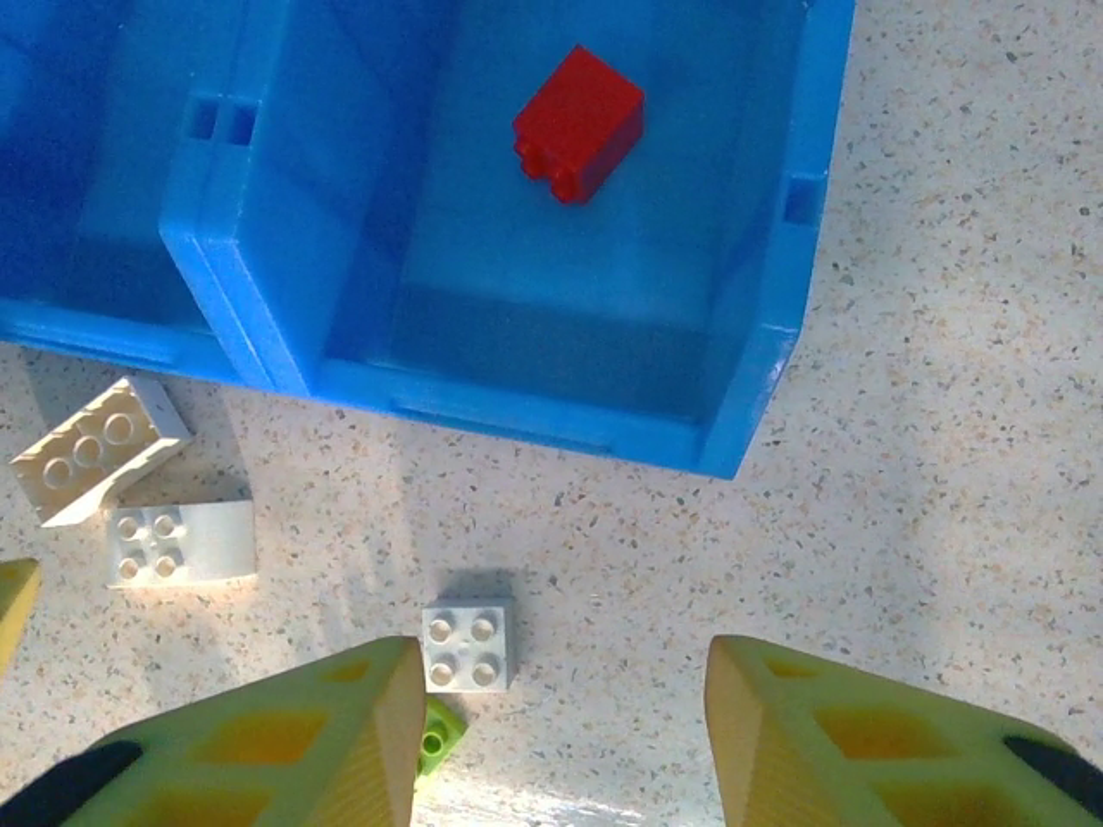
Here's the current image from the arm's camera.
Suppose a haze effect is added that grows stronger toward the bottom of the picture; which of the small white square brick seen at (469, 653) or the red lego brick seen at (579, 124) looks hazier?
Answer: the small white square brick
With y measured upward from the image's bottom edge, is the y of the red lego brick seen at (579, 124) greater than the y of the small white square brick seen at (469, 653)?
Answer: yes
